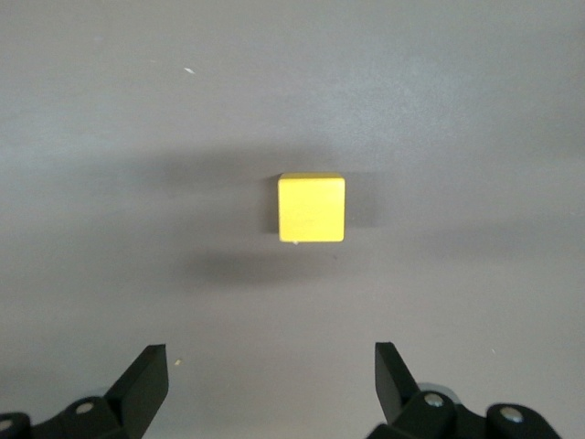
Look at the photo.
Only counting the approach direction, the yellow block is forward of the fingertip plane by 113 mm.
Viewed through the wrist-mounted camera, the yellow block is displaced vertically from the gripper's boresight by 64 mm up.
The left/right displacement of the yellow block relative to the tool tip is 25 mm right.
